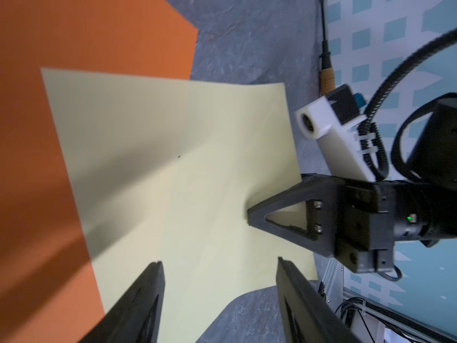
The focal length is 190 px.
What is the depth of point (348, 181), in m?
0.178
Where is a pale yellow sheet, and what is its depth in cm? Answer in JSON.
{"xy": [177, 151], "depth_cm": 13.1}
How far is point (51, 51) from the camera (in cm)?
8.1
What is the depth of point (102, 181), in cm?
9.9
